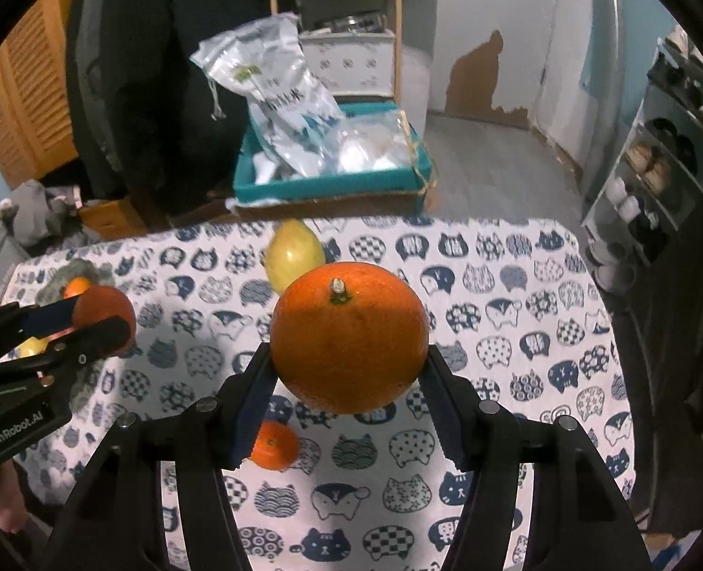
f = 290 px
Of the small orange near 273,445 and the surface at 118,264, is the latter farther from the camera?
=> yep
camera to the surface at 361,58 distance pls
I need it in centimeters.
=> 51
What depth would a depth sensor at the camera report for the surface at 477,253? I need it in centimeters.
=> 33
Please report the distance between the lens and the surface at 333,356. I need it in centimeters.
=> 9
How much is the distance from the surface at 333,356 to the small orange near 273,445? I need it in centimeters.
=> 16
